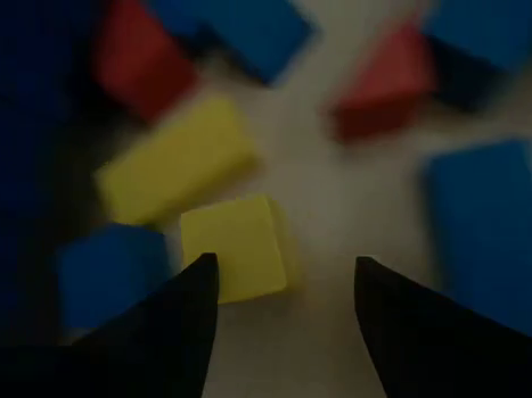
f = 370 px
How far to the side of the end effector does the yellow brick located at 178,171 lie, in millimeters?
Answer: Left: 38 mm.
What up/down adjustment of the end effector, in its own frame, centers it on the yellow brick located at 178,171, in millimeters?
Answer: Up: 23 mm.
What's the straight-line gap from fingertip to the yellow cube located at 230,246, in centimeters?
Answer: Around 1.9 cm.
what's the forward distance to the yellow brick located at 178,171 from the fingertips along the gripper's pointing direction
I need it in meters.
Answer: Around 0.029 m.
